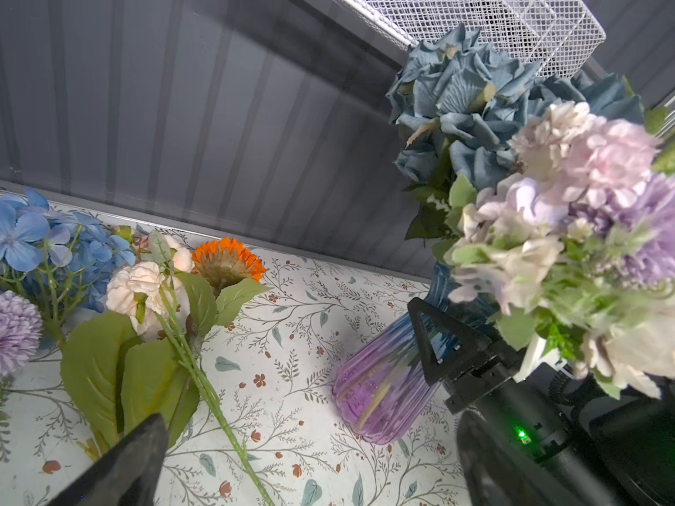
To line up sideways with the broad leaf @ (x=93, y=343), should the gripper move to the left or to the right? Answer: Left.
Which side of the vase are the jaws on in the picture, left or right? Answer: Left.
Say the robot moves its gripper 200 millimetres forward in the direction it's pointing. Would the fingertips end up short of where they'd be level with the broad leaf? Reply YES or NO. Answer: NO.
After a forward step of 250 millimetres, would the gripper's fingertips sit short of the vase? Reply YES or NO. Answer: NO.
